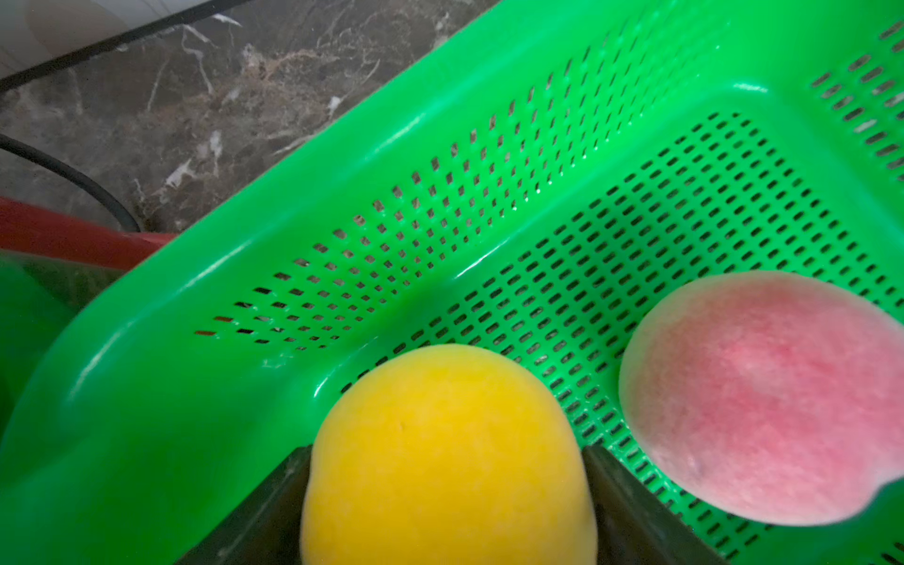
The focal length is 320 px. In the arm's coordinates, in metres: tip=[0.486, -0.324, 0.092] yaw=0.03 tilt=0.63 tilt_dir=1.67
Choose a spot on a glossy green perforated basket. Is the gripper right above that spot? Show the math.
Glossy green perforated basket: pixel (440, 146)
Spot straight below the gripper: (449, 459)
Error right in the image ≈ -0.001 m
Error up in the image ≈ 0.086 m
Image right, in the arm's axes = (cos(yaw), sin(yaw)) = (cos(0.03), sin(0.03)) = (1.000, 0.030)
Image up, in the arm's axes = (-sin(yaw), cos(yaw)) = (-0.030, 1.000)
Move = error right × image right + error up × image up = -0.001 × (1.000, 0.030) + 0.086 × (-0.030, 1.000) = (-0.004, 0.086) m
Goal = tip + move = (0.486, -0.324) + (-0.004, 0.086) = (0.482, -0.238) m
Length of the move = √((-0.004)² + 0.086²) = 0.086 m
Lined up (within 0.02 m)? 0.086 ≥ 0.02, so no
